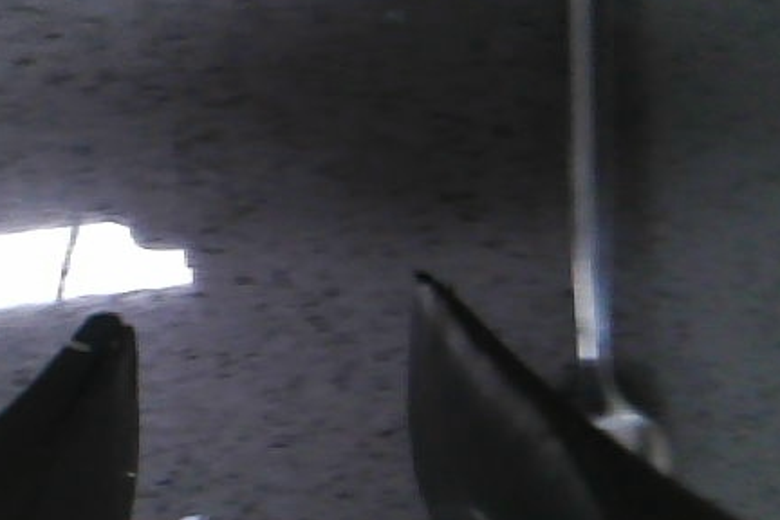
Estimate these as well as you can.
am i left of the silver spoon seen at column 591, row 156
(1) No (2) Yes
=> (2) Yes
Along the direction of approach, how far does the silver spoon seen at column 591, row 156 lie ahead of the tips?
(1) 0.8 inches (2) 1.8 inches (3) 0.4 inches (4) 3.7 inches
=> (4) 3.7 inches
